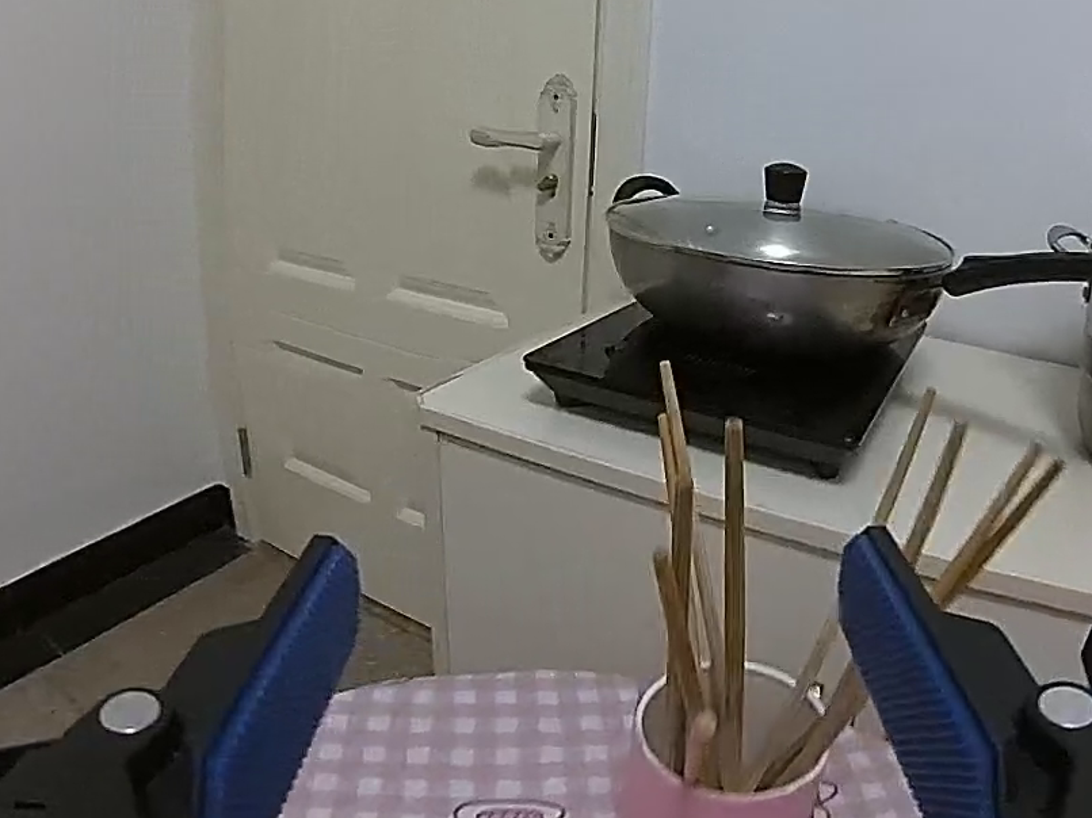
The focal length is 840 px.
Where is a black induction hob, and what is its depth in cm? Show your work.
Location: (717, 381)
Opposite edges: (523, 361), (880, 416)
Size in pixels = √((880 - 523)² + (416 - 361)²) = 361 px
True size ≈ 28.2 cm
Depth = focal length · true size / size in pixels = 840 · 28.2 / 361 = 65.6 cm
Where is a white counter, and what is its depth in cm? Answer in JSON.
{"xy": [992, 432], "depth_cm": 68.0}
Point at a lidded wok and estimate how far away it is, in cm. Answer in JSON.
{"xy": [785, 272], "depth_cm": 62.1}
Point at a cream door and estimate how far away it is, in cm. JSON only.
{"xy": [432, 90], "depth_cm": 121.2}
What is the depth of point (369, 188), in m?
1.328
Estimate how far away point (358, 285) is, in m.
1.391
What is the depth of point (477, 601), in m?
0.709
